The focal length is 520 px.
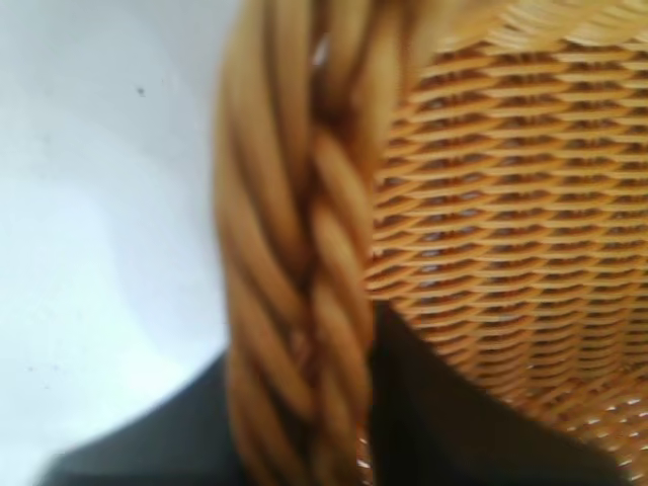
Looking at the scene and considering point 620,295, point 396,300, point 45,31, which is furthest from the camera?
point 620,295

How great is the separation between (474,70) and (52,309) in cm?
13.4

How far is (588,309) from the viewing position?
7.49 inches

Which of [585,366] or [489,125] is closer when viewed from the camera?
[489,125]

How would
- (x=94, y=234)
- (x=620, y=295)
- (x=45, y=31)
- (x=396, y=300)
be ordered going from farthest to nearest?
(x=620, y=295) → (x=396, y=300) → (x=94, y=234) → (x=45, y=31)

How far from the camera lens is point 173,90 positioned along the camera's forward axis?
0.14 meters

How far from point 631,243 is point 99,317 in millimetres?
175

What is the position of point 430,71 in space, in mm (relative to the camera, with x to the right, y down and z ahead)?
(27, -42, 140)

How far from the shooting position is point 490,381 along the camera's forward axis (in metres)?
0.19

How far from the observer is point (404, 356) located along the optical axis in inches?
3.63

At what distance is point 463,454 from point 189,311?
117mm

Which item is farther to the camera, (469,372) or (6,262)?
(469,372)

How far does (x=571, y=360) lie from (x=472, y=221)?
0.08 metres

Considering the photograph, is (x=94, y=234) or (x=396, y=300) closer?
(x=94, y=234)

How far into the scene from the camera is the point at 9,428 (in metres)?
0.16

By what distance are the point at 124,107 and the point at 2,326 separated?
0.230ft

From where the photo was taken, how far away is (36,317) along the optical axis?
14.7 cm

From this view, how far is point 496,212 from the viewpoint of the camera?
0.16m

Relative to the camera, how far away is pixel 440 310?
0.564 feet

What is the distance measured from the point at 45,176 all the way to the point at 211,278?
52 mm

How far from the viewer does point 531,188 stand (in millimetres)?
163

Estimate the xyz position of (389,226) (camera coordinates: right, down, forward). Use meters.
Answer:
(0.017, -0.001, 0.155)

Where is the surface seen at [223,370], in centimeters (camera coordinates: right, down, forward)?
(-1.8, 2.4, 8.9)
